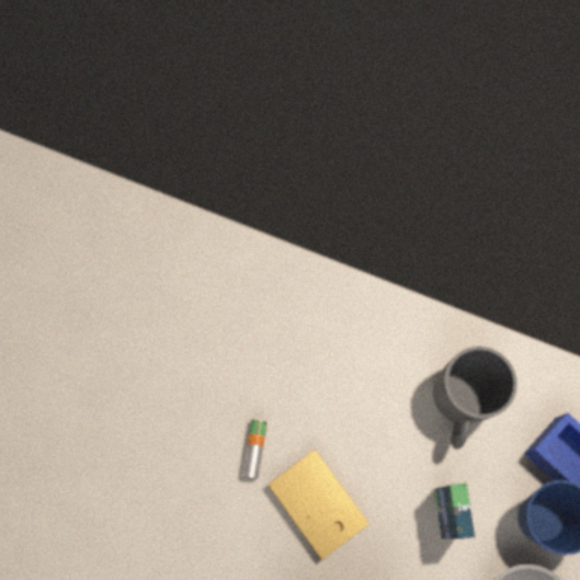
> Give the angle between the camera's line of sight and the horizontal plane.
About 76°
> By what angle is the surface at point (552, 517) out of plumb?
About 90°
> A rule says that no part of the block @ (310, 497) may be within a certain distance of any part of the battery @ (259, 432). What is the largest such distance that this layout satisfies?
About 13 millimeters
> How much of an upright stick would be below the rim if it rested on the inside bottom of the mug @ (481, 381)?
About 97 millimeters
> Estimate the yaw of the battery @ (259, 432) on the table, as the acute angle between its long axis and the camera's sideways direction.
About 81°
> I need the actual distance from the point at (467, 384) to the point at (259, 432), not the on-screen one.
About 271 millimeters
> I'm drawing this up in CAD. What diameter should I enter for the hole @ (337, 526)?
About 14 millimeters
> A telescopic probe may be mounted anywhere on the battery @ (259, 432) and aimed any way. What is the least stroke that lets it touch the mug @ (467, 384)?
About 210 millimeters
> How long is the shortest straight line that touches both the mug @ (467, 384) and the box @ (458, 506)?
About 41 millimeters
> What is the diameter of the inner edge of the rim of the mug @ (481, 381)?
About 76 millimeters
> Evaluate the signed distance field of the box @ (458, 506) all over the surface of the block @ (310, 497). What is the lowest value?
About 86 millimeters
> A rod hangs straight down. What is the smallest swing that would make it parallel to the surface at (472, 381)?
About 89°
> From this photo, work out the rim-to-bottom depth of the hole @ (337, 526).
About 8 millimeters
